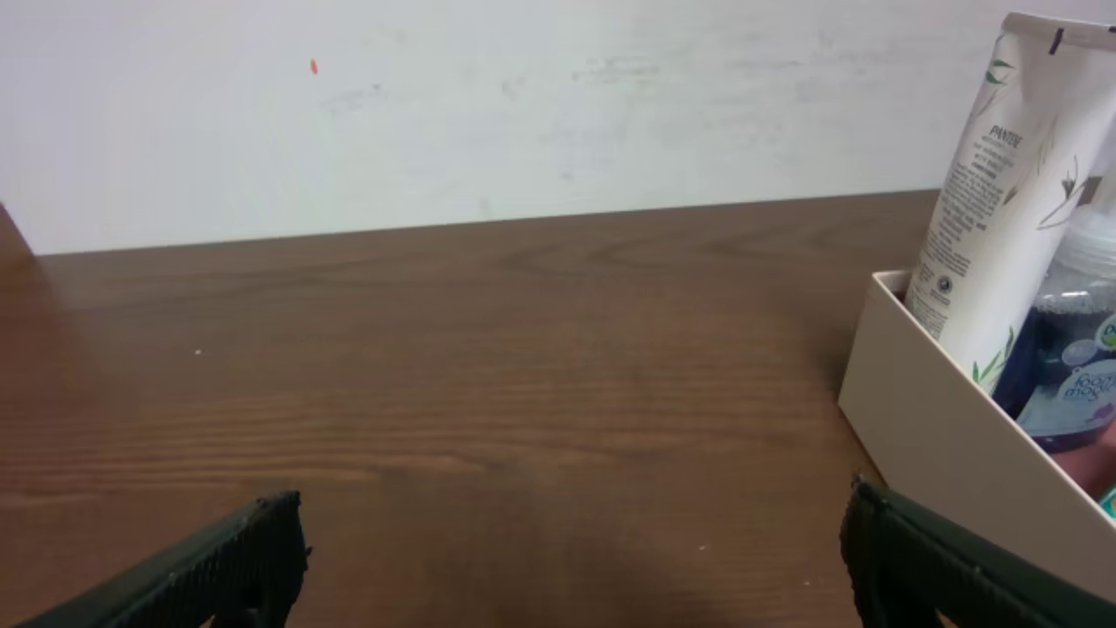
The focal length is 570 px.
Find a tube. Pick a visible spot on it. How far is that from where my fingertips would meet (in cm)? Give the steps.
Where the fingertips would meet: at (557, 515), depth ~ 9.5 cm
Tube: at (1043, 107), depth ~ 20.8 cm
Forward = object depth - fingertip depth = 20.8 - 9.5 = 11.3 cm
Right of the fingertips ~ 17.9 cm
Down from the fingertips ~ -11.1 cm
Distance = sqrt(forward**2 + right**2 + down**2) = sqrt(11.3**2 + 17.9**2 + (-11.1)**2) = 23.9 cm
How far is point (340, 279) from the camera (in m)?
0.52
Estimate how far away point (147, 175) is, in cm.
56.3
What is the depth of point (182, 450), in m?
0.34
